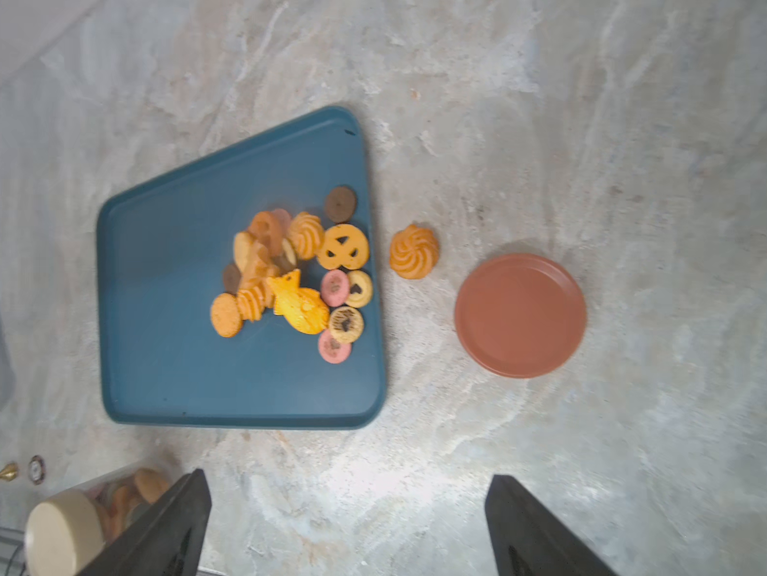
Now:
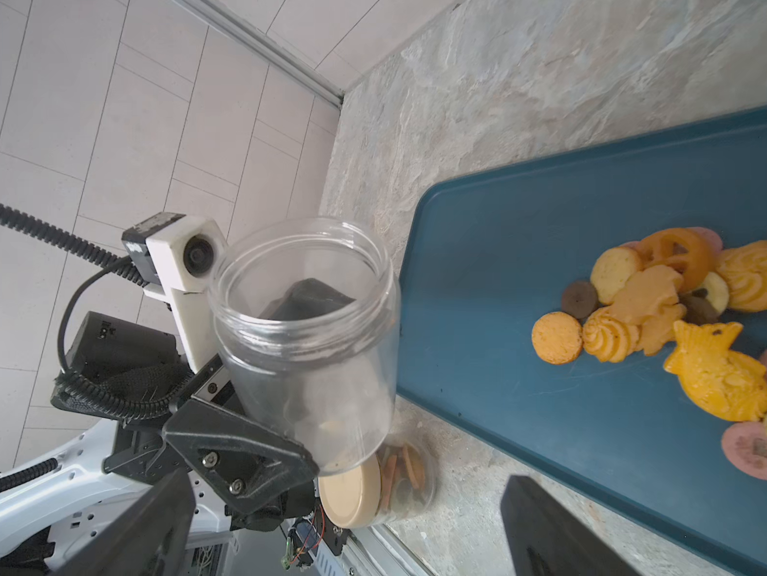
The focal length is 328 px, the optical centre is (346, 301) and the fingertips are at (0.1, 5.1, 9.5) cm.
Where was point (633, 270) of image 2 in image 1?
[248, 248]
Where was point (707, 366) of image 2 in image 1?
[291, 302]
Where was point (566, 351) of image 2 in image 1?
[234, 324]
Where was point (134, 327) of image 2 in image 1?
out of view
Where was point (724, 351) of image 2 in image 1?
[296, 289]
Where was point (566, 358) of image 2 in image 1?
[235, 329]
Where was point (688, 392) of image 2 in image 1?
[292, 324]
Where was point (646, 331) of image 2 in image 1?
[265, 290]
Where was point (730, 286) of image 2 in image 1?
[293, 245]
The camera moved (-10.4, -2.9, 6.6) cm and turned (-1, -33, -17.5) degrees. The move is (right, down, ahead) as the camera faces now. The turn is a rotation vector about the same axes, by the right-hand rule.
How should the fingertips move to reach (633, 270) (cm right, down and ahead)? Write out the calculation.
Same point in image 1: (248, 248)
Lens distortion: small
With the camera's turn undone = (248, 248) rotated by (1, 33, 17.5) degrees = (462, 244)
Parallax in x = 462 - 633 = -171 px
Pixels from centre = 462 - 346 = 116 px
Depth = (focal length * move right - pixels from centre * move ahead) / parallax = (328 * (-10.4) - 116 * 6.6) / (-171) = (-3411.2 - 765.6) / (-171) = -4176.8 / (-171) = 24.4 cm
Right of the camera ~ 21.5 cm
Down from the camera ~ -2.2 cm
Offset = (right, down, depth) - fingertips = (21.5, -2.2, 24.4) - (0.1, 5.1, 9.5) = (21.4, -7.3, 14.9) cm
Between the fingers? no
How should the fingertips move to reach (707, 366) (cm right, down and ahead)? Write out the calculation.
Same point in image 1: (291, 302)
Lens distortion: small
With the camera's turn undone = (291, 302) rotated by (1, 33, 17.5) degrees = (489, 309)
Parallax in x = 489 - 707 = -218 px
Pixels from centre = 489 - 346 = 143 px
Depth = (focal length * move right - pixels from centre * move ahead) / parallax = (328 * (-10.4) - 143 * 6.6) / (-218) = (-3411.2 - 943.8) / (-218) = -4355 / (-218) = 20.0 cm
Right of the camera ~ 22.1 cm
Down from the camera ~ 3.6 cm
Offset = (right, down, depth) - fingertips = (22.1, 3.6, 20.0) - (0.1, 5.1, 9.5) = (22.0, -1.5, 10.5) cm
Between the fingers? no
